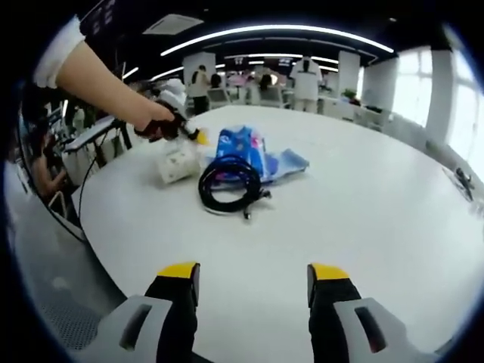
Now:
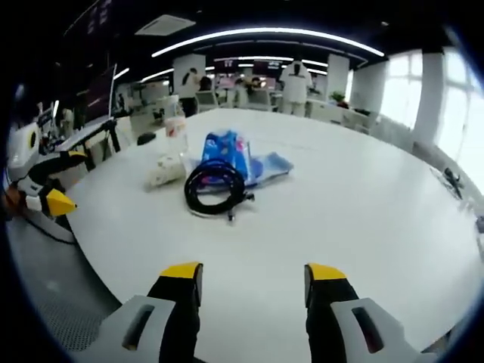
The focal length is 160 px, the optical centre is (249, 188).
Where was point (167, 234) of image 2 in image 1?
[180, 231]
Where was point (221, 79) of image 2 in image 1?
[232, 76]
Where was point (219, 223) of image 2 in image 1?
[234, 221]
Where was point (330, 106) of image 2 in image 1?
[342, 103]
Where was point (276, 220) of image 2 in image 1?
[292, 218]
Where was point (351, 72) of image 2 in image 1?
[362, 69]
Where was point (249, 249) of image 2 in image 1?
[265, 248]
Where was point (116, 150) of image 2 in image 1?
[128, 147]
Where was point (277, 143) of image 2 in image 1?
[290, 140]
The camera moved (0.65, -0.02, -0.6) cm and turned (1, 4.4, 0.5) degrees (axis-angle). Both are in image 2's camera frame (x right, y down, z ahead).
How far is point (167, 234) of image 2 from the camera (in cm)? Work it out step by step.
Same point in image 1: (180, 231)
Lens distortion: too large to triangulate
Estimated depth: about 21.9 cm
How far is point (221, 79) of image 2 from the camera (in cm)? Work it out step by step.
Same point in image 1: (232, 76)
Lens distortion: too large to triangulate
Estimated depth: about 293.8 cm
